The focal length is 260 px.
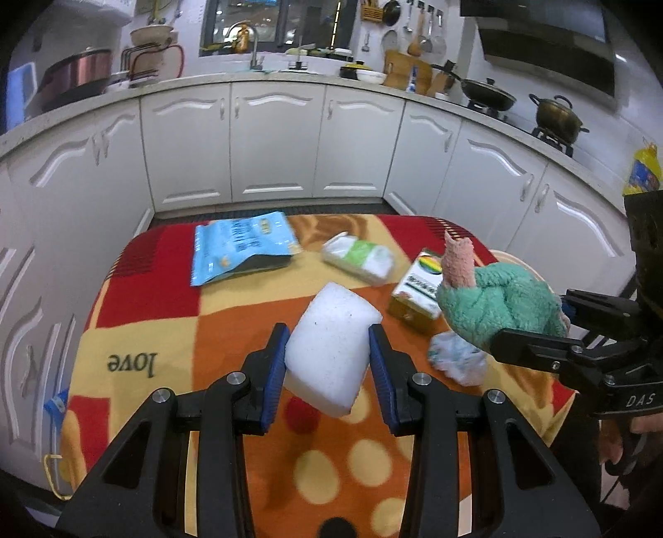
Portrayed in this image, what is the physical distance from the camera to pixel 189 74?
1.068 meters

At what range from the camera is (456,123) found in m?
0.871

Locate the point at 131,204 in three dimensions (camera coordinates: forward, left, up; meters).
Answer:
(0.836, 0.849, 0.287)

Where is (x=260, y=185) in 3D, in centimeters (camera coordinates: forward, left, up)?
(128.2, 36.3, 45.9)

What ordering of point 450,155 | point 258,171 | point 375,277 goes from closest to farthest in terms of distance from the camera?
point 375,277, point 450,155, point 258,171

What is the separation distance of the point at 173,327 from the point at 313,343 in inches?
6.85

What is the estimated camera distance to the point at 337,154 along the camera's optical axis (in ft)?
4.224

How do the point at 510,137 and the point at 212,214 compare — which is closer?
the point at 510,137

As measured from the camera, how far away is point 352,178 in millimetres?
1420

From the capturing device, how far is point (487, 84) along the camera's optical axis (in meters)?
0.796

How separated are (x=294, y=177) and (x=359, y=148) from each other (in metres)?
0.395

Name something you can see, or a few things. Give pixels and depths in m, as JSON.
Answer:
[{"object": "shiny blue snack bag", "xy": [240, 249], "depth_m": 0.243}]

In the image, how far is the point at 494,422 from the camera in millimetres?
53

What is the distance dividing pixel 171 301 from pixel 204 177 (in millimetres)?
1146

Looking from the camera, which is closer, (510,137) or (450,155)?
(510,137)

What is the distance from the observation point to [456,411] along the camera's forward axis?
6.5 cm

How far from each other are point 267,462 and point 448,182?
1183mm

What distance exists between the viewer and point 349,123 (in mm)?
1179
